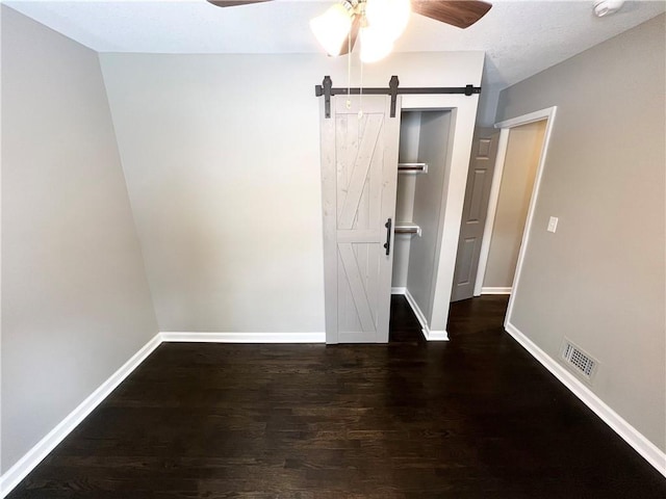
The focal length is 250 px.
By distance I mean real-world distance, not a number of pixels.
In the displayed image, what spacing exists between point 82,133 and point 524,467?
11.5ft

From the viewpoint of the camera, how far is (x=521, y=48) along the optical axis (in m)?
1.82

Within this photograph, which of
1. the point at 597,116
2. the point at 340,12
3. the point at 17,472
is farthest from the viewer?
the point at 597,116

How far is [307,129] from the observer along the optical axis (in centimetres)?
199

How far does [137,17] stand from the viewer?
1450 mm

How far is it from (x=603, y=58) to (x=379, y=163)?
1.59 m

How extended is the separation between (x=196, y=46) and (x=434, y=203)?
2249 millimetres

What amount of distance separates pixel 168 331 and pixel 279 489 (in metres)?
1.84

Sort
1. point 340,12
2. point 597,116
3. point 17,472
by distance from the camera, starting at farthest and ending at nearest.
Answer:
point 597,116, point 17,472, point 340,12

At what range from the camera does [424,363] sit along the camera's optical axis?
7.43 feet

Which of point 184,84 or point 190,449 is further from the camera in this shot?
point 184,84

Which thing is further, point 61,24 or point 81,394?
point 81,394

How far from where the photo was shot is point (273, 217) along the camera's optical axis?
2.21 meters

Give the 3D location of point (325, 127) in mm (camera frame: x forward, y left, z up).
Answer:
(1952, 60, 936)

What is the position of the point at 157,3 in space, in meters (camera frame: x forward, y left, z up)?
(1.35, 0.93, 1.30)

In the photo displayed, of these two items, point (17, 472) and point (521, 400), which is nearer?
point (17, 472)

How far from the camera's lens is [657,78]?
1442 mm

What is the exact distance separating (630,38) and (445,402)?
8.64 ft

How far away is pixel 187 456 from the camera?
1541mm

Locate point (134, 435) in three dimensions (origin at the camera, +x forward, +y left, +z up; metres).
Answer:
(1.67, 1.30, -1.22)

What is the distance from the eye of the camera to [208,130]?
2.00 meters

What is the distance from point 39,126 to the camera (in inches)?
59.0

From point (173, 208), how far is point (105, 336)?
3.63 feet
